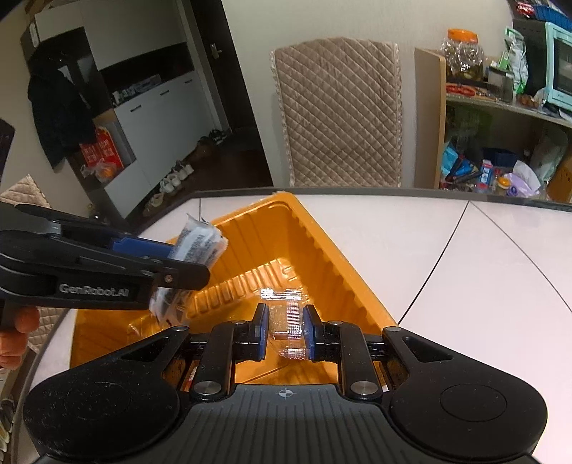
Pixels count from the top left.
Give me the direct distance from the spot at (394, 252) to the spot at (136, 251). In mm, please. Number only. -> 252
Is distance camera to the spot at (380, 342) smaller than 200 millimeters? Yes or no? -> Yes
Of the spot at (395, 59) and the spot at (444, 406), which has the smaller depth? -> spot at (444, 406)
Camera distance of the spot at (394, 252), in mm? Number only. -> 279
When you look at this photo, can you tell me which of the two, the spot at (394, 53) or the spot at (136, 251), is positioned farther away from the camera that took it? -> spot at (394, 53)
